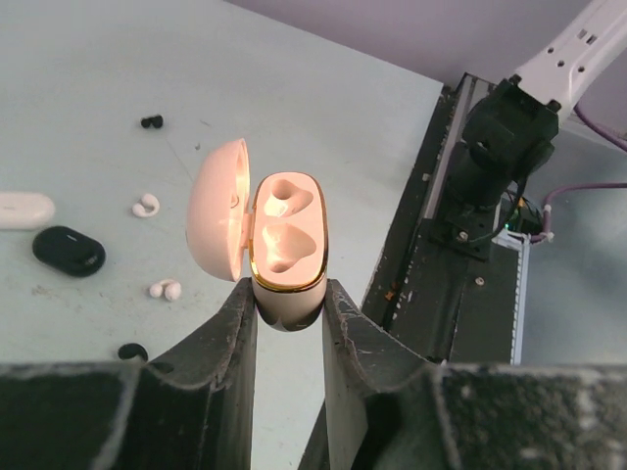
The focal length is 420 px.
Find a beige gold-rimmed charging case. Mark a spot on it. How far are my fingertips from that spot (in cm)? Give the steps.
Where the fingertips would meet: pixel (293, 286), depth ≈ 14.9 cm
Beige gold-rimmed charging case: pixel (281, 230), depth ≈ 12.7 cm
Forward = object depth − fingertip depth = 12.7 − 14.9 = -2.2 cm
Right of the fingertips ≈ -0.3 cm
Down from the fingertips ≈ -1.9 cm
Distance = √(forward² + right² + down²) = √((-2.2)² + (-0.3)² + (-1.9)²) = 2.9 cm
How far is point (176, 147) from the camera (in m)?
0.51
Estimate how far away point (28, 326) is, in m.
0.35
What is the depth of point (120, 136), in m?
0.50
